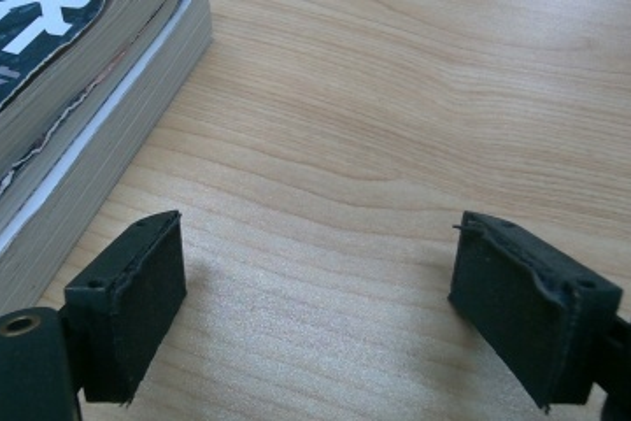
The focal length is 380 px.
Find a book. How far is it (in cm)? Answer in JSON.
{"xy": [4, 265], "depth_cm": 8.8}
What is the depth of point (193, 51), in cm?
14.2
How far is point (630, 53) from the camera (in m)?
0.150
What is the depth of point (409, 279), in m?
0.105
